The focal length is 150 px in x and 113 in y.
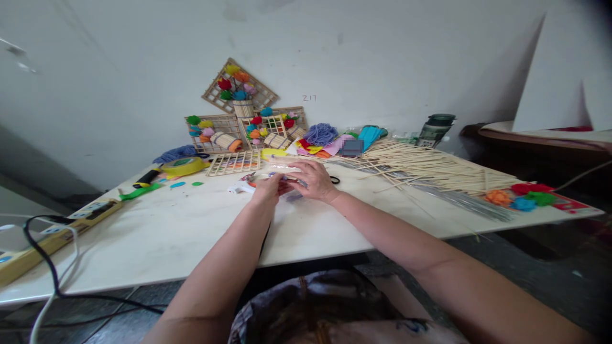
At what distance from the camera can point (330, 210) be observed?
0.350m

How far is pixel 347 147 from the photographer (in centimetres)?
63.4

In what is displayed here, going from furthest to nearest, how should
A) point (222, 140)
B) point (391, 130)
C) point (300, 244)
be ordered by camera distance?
point (391, 130)
point (222, 140)
point (300, 244)

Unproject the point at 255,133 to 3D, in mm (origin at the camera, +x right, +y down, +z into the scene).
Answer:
(-183, -201, 609)

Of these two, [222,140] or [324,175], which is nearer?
[324,175]

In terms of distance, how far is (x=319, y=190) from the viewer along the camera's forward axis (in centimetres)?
31.0

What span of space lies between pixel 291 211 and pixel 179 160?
544 mm

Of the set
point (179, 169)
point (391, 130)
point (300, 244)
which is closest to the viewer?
point (300, 244)

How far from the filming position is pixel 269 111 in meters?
0.642

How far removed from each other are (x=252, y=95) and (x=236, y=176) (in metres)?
0.475

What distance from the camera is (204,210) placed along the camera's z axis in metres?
0.380

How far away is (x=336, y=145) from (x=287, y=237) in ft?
1.690

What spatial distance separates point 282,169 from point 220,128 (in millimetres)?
516

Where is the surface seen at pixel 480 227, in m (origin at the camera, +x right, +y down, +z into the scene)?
(0.347, 0.147, 0.289)

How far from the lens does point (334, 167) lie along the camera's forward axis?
530mm

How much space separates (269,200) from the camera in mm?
297

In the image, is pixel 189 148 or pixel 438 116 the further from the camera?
pixel 189 148

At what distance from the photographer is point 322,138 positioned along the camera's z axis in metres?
0.601

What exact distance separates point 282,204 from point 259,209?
10.3 centimetres

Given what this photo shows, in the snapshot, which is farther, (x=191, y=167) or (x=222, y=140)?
(x=222, y=140)

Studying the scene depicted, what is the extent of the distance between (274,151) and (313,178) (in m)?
0.404

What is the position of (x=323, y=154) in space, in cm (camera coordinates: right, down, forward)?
(9.0, -8.7, 60.0)

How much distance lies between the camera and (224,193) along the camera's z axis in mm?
433
